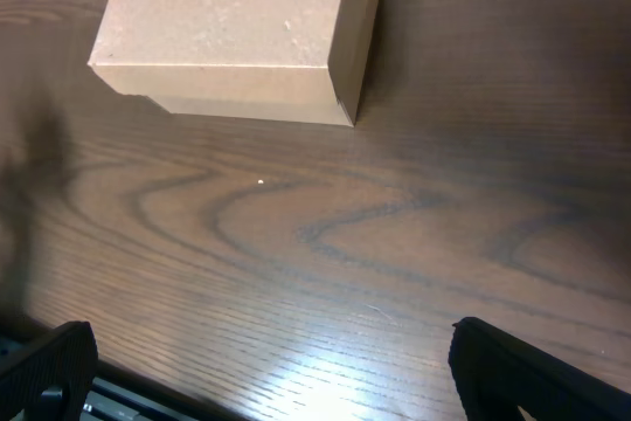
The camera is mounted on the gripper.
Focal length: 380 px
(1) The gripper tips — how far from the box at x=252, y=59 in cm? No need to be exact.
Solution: 19 centimetres
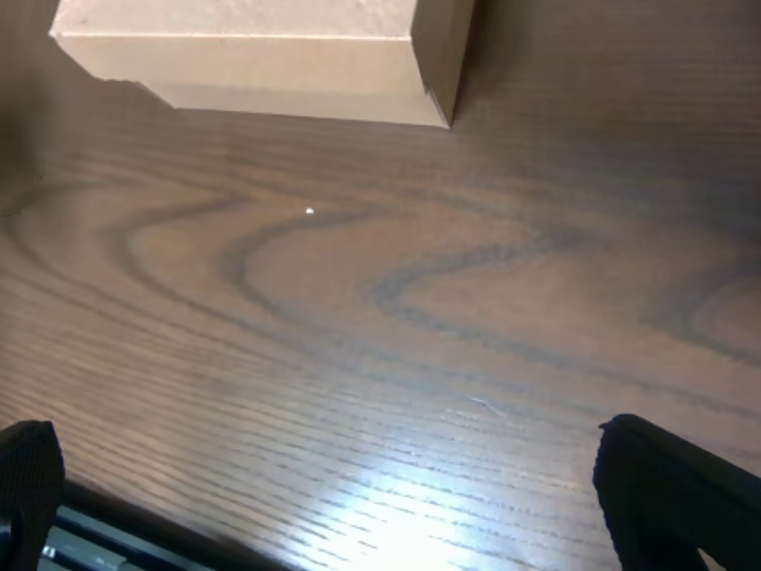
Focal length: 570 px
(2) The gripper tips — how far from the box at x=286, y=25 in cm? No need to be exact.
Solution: 20 centimetres
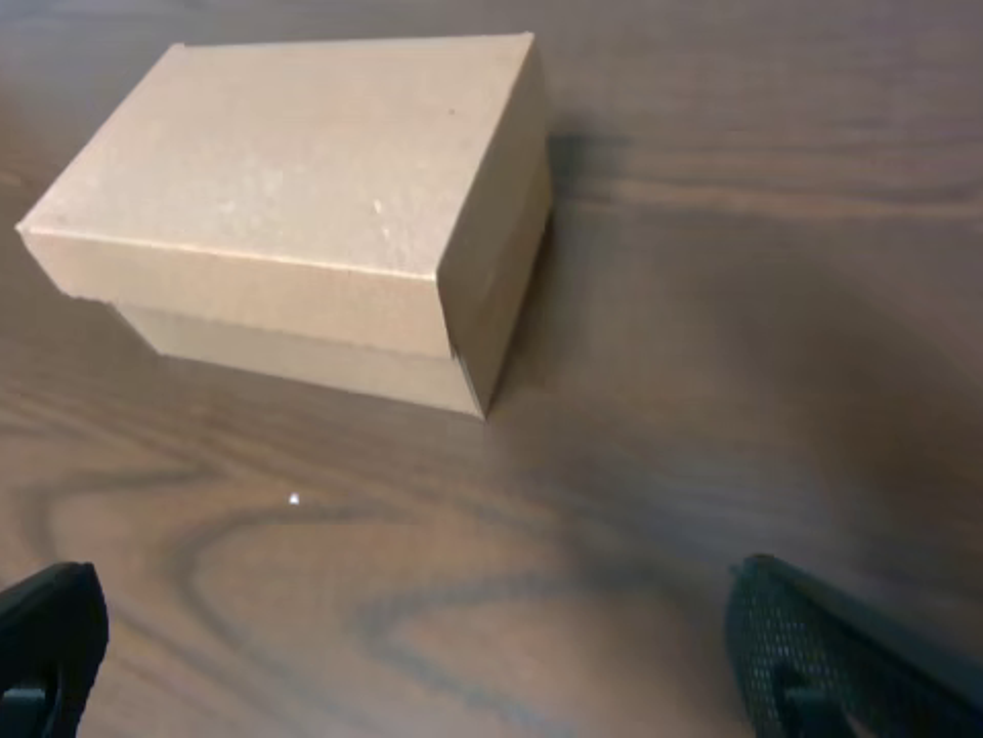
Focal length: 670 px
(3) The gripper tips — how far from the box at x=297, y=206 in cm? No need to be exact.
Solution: 18 centimetres
